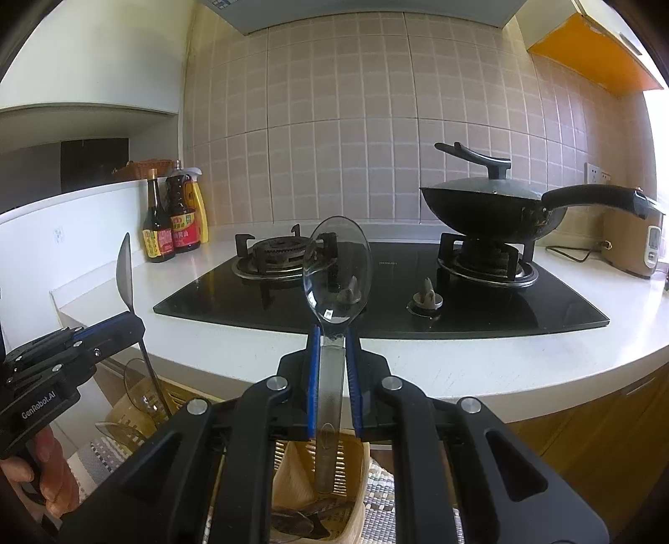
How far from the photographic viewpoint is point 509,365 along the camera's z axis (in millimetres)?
202

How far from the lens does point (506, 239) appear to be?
351mm

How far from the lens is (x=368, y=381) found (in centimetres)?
8.2

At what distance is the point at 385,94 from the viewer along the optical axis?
23.52 inches

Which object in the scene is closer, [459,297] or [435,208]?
[459,297]

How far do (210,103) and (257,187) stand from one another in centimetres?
37.9

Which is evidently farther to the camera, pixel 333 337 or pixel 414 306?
pixel 414 306

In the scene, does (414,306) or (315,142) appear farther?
(315,142)

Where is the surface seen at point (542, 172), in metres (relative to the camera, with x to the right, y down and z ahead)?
(0.666, -0.318, 0.567)

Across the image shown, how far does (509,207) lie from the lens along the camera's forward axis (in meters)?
0.297

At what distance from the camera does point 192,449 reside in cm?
4.7

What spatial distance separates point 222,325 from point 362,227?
20.56 inches

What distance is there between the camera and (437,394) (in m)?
0.188

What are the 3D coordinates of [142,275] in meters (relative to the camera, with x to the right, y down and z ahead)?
(-0.479, 0.007, 0.515)

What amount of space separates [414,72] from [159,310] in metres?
0.850

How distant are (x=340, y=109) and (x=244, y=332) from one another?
25.79 inches

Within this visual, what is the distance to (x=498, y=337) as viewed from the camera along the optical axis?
9.79 inches
